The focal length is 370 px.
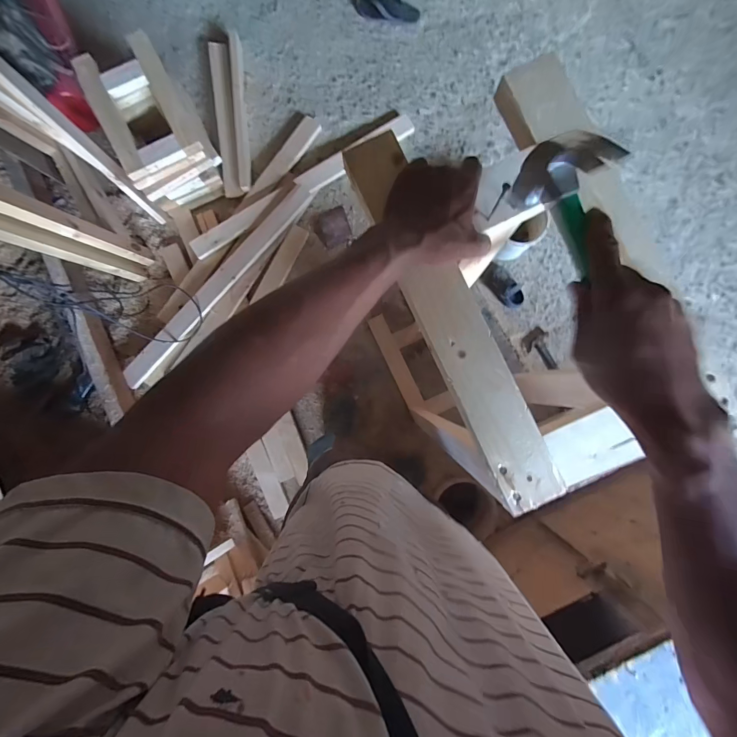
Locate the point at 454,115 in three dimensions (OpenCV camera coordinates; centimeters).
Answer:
(33.4, -98.3, 143.5)

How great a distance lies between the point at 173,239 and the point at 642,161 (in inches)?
72.20

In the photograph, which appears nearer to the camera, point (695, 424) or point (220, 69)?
point (695, 424)

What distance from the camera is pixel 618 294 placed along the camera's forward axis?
10.90 inches

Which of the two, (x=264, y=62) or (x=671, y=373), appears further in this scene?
(x=264, y=62)

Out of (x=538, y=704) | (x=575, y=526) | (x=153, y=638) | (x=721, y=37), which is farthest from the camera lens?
(x=721, y=37)

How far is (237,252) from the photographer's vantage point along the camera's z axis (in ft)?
4.498

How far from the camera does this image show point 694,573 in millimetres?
253

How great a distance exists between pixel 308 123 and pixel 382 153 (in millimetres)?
1228

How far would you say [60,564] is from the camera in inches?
5.86

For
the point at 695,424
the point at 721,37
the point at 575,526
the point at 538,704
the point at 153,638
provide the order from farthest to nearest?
the point at 721,37
the point at 575,526
the point at 695,424
the point at 538,704
the point at 153,638

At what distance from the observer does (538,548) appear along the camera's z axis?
44.51 inches

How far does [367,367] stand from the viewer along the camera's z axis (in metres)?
1.440

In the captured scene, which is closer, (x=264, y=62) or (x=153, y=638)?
(x=153, y=638)

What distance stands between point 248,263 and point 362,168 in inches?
42.33

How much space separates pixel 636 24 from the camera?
1419 millimetres

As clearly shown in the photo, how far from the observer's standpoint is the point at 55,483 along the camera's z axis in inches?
6.97

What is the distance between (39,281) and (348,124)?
1.269 metres

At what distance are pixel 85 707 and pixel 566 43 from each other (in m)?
2.078

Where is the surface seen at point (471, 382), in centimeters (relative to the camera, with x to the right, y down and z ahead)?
(11.1, 1.5, 40.0)

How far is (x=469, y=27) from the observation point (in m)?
1.438

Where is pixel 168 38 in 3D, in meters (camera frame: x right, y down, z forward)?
(-0.777, -1.280, 1.436)

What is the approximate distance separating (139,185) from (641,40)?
6.302 feet
